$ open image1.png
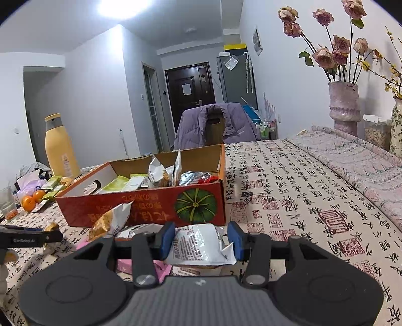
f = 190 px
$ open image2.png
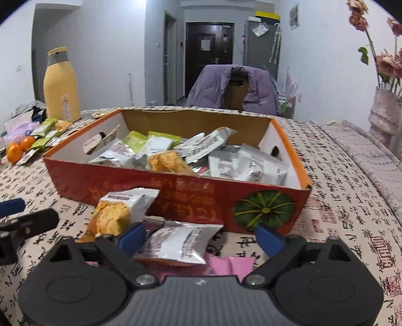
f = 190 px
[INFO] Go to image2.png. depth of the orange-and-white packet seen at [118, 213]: 13 centimeters
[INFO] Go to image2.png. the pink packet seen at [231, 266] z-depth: 14 centimeters
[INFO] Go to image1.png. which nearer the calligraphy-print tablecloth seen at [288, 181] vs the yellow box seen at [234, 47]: the calligraphy-print tablecloth
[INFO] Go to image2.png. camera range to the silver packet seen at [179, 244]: 13 centimeters
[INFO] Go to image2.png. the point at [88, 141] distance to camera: 28 centimeters
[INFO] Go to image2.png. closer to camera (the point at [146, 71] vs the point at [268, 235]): the point at [268, 235]
